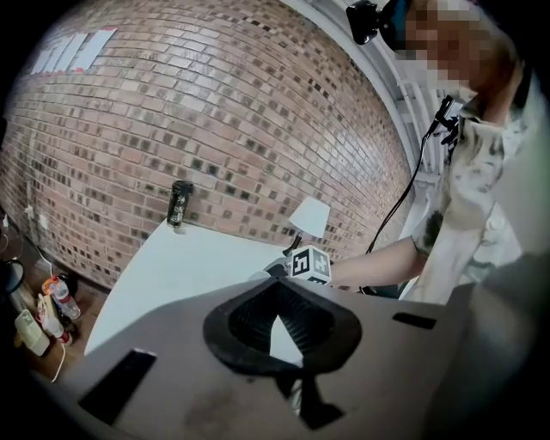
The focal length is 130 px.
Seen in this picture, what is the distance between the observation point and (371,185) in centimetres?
109.7

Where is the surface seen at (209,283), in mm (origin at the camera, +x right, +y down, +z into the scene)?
(-197, 194, 336)

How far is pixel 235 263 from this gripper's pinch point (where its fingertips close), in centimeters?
43.4

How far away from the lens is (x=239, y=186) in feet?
2.054

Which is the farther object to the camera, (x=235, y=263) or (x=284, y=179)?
(x=284, y=179)

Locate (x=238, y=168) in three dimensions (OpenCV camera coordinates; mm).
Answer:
(-181, -242, 593)

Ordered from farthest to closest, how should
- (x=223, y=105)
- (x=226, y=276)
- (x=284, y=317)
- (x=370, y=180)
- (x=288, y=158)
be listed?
(x=370, y=180) > (x=288, y=158) > (x=223, y=105) > (x=226, y=276) > (x=284, y=317)

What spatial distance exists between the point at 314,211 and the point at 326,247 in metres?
0.560

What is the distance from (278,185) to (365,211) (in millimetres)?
1044

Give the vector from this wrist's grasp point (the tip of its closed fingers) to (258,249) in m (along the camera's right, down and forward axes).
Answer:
(-0.103, 0.119, 0.576)

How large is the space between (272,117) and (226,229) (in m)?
0.635

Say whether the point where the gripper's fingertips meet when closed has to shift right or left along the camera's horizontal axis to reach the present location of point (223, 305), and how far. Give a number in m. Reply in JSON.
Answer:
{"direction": "left", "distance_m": 0.038}

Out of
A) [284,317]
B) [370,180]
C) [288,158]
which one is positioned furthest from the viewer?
[370,180]

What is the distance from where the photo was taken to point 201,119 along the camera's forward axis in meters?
0.447

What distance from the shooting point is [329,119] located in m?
0.687

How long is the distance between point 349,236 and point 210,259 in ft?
4.110

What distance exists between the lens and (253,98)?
0.493 metres

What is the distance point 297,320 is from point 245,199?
632 mm

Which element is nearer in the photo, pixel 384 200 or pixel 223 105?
pixel 223 105

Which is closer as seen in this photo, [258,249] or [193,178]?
[193,178]

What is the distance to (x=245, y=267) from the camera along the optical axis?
19.31 inches

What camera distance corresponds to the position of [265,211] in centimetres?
73.6

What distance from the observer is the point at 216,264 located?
0.430 metres

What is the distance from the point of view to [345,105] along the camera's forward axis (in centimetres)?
69.1

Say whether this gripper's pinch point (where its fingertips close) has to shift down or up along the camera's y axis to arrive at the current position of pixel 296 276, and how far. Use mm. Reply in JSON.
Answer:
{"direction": "down", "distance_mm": 66}

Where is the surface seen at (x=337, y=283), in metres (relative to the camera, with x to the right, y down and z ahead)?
(0.156, 0.166, 0.290)

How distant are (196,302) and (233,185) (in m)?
0.610
